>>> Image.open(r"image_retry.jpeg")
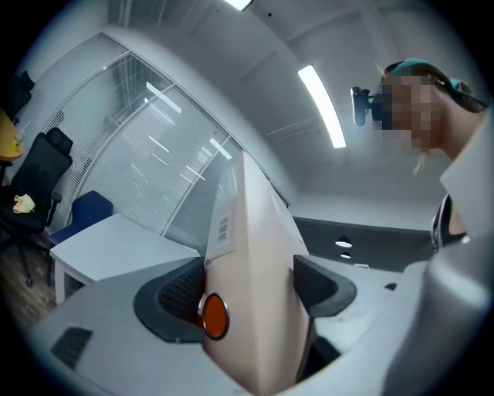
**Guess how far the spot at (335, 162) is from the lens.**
7.8 ft

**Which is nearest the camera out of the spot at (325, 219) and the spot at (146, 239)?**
The spot at (146, 239)

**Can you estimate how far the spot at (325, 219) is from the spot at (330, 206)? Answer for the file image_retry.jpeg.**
1.0 ft

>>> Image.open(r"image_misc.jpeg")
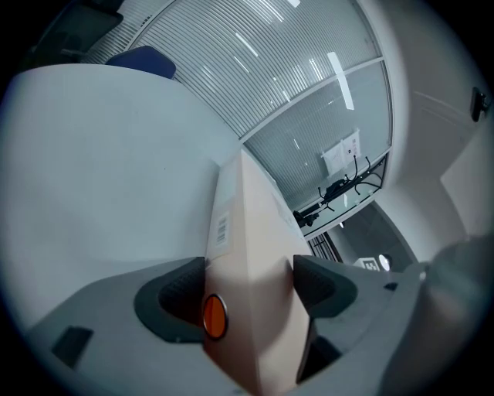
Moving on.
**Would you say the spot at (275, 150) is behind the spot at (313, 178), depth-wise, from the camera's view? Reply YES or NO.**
NO

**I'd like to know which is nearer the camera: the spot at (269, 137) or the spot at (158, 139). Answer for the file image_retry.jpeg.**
The spot at (158, 139)

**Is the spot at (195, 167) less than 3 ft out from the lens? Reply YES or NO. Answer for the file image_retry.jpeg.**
NO

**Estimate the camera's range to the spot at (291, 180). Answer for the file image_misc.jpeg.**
3.5 ft

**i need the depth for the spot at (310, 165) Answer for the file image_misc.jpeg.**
3.2 ft

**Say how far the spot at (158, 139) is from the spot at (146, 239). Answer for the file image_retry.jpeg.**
3.5 ft

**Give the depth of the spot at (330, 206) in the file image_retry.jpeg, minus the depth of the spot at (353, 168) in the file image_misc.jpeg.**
3.5 ft

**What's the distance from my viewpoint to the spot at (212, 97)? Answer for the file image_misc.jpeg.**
1.9 ft

